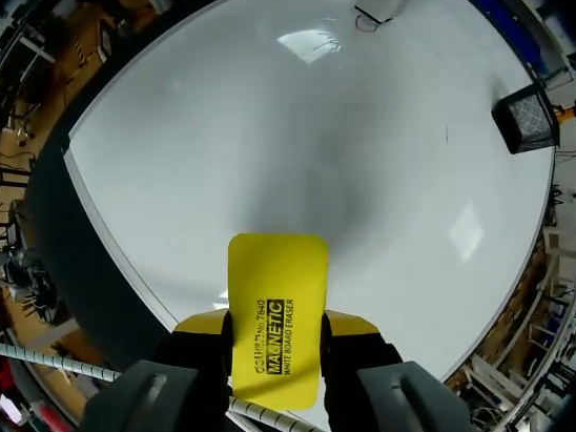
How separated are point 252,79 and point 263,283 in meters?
0.18

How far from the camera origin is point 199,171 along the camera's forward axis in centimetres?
17.4

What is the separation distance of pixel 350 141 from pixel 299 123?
0.05 meters

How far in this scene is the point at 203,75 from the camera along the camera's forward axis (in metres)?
0.17

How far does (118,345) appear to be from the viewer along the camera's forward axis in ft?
0.56

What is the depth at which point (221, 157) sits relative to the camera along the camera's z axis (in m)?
0.17

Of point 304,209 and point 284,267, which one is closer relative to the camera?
point 284,267

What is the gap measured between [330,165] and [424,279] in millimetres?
144

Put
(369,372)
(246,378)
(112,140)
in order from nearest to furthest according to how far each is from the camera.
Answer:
(369,372) < (246,378) < (112,140)

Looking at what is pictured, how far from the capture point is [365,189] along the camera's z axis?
18.0 cm

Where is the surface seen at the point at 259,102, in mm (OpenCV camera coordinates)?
(-24, -100, 176)

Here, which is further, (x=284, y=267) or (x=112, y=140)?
(x=112, y=140)

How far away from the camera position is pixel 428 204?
183 mm

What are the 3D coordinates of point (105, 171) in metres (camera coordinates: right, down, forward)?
(-0.188, -0.047, 0.169)

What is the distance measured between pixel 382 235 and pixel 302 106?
0.434ft

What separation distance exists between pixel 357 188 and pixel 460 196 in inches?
5.04

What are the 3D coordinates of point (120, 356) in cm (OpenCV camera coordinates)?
(-20.3, 17.4, 17.1)

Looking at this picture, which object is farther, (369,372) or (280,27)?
(280,27)

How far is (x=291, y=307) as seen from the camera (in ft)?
0.31

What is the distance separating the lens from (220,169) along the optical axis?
175 mm

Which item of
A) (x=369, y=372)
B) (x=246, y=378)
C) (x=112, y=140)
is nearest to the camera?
(x=369, y=372)

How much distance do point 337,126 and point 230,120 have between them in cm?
9.3

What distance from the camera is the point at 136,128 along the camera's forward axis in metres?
0.17
